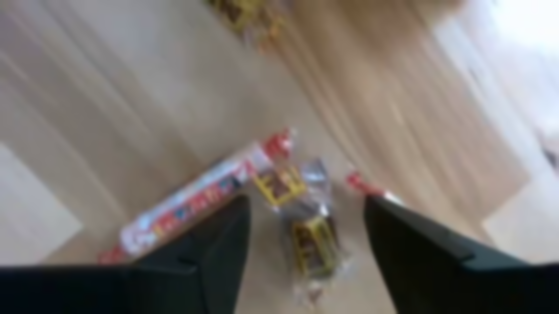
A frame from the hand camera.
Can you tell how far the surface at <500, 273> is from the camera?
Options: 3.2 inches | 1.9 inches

1.9 inches

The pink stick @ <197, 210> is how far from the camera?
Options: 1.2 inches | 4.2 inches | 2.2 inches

4.2 inches

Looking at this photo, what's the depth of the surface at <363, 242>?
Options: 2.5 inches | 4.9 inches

4.9 inches

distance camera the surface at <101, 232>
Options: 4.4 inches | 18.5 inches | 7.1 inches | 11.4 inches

4.4 inches

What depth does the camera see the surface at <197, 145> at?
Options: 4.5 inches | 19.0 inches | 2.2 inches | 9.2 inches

4.5 inches

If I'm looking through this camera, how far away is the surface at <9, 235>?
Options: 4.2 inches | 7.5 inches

4.2 inches

